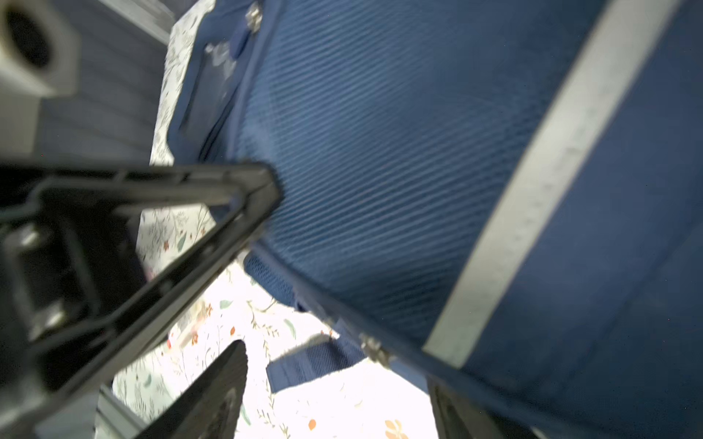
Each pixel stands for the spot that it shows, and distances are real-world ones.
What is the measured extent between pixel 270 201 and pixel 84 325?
2.29 inches

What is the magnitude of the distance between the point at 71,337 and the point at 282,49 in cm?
10.2

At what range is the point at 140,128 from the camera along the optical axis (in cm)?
53.9

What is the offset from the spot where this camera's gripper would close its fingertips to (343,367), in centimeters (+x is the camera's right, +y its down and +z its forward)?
(0.5, 6.9, 11.1)

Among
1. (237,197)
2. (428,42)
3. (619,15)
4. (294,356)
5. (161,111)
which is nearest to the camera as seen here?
(619,15)

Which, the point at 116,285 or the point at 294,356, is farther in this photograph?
the point at 294,356

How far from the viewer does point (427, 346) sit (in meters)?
0.072

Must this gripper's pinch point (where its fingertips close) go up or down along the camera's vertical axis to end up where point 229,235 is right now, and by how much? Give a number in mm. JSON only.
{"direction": "up", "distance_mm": 43}

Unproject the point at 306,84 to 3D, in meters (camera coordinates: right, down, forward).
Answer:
(-0.012, -0.043, 0.088)

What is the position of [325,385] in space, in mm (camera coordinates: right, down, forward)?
(-11, 139, 213)

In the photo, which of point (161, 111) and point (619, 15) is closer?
point (619, 15)

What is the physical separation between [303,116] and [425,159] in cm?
4.7

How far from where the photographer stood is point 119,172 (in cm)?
7.7

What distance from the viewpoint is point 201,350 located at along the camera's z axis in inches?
12.39

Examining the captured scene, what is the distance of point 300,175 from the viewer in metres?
0.090

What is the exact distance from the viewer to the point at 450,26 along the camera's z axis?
0.062 meters

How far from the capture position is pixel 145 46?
56.6cm

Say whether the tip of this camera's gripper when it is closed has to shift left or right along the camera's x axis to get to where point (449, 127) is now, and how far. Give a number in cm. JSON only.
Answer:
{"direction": "right", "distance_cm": 2.8}

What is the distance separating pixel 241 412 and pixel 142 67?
2.220ft

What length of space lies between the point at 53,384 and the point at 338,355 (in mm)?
180

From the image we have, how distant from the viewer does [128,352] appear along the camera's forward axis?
0.068 metres

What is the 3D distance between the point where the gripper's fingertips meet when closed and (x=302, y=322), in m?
0.154

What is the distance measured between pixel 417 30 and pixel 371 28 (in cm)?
1.5

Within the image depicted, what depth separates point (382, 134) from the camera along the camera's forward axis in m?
0.073

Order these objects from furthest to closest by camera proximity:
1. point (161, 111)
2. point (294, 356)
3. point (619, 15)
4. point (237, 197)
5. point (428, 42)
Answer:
point (161, 111) > point (294, 356) > point (237, 197) > point (428, 42) > point (619, 15)

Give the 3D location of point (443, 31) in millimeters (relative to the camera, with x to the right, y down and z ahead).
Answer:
(27, -43, 63)

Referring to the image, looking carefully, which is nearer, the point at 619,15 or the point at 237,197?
the point at 619,15
